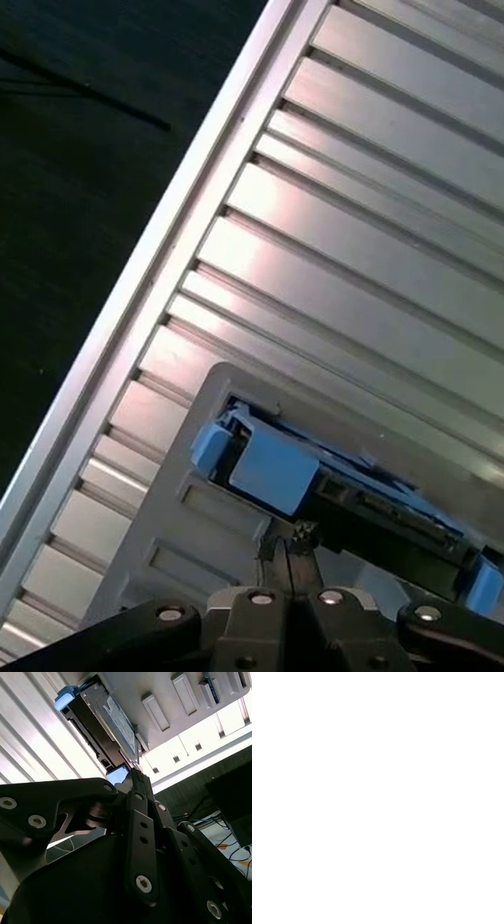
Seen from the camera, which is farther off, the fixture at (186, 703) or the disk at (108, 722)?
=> the fixture
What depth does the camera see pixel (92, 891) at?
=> about 63 millimetres
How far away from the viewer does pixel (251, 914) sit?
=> about 74 millimetres
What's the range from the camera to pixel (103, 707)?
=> about 199 millimetres
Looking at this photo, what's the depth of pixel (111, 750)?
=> about 182 millimetres
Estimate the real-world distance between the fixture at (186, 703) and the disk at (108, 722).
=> about 157 millimetres
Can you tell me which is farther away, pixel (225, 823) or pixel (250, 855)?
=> pixel (250, 855)
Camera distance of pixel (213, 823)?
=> about 1316 millimetres
